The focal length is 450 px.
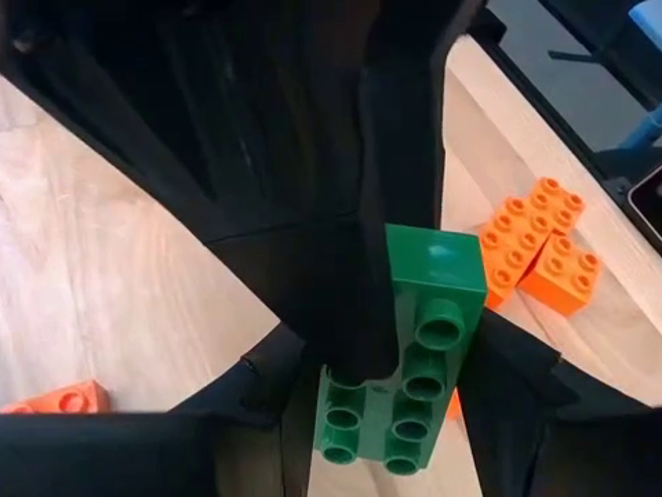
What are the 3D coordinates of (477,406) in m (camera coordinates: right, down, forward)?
(0.027, 0.029, 0.081)

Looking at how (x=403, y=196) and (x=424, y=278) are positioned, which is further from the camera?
(x=403, y=196)

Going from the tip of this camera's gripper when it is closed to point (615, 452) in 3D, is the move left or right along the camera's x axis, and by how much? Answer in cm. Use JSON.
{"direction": "right", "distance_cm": 1.8}

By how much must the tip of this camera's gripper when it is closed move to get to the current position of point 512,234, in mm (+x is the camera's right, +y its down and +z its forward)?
(87, -28, 132)

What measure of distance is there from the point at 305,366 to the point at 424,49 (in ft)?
0.239

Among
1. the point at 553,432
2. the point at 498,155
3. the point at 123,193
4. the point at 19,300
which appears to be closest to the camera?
the point at 553,432

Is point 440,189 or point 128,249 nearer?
point 440,189

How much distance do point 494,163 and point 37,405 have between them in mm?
279

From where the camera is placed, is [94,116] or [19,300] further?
[19,300]

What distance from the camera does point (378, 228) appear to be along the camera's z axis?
0.232 feet

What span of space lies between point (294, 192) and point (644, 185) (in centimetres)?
29.1

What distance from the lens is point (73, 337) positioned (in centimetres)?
19.4

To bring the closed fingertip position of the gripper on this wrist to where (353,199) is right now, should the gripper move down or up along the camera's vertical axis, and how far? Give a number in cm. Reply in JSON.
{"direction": "up", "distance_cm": 2.7}

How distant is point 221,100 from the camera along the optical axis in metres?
0.061

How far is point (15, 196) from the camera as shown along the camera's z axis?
225 mm

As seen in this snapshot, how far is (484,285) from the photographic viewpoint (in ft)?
0.280

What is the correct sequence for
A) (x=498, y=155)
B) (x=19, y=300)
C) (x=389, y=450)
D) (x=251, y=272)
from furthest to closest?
(x=498, y=155), (x=19, y=300), (x=389, y=450), (x=251, y=272)

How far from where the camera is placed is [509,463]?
0.069 m

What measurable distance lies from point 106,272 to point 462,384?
18.1 centimetres

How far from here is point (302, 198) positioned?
0.217ft

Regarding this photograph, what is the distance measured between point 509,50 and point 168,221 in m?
0.314

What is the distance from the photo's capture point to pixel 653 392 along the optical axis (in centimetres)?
22.6

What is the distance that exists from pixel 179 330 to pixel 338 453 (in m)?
0.115

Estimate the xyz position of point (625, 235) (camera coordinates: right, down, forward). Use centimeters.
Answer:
(19.0, -0.8, 28.3)

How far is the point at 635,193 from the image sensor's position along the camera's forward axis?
0.280 meters

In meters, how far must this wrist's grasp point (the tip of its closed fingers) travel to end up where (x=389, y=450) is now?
0.030

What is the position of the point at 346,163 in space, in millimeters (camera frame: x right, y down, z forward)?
(2, -12, 61)
